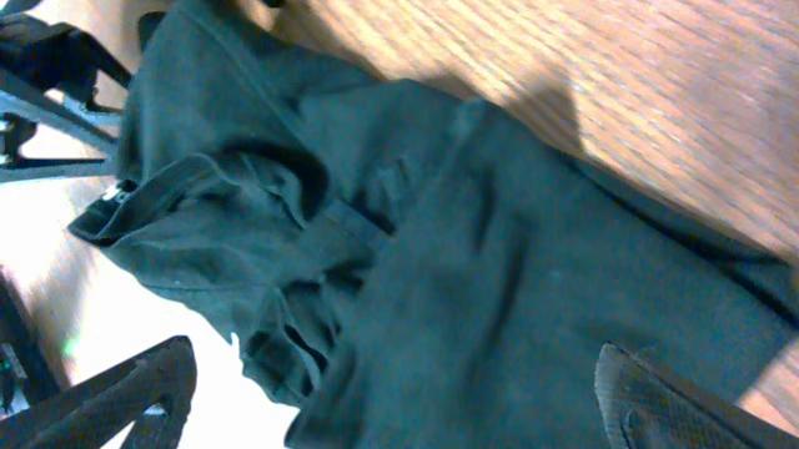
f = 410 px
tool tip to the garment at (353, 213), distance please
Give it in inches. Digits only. 5.0
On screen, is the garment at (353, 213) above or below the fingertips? above
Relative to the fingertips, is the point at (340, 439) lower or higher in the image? lower
